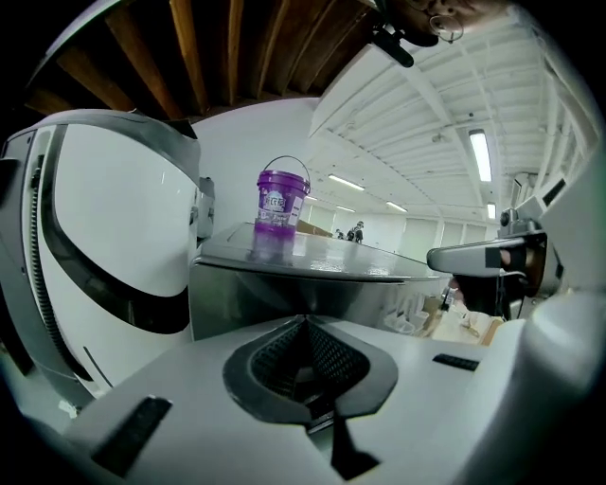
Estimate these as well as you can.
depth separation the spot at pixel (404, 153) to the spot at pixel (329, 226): 5.25 metres
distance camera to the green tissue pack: can't see any green tissue pack
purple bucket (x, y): (281, 205)
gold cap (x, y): not in the image
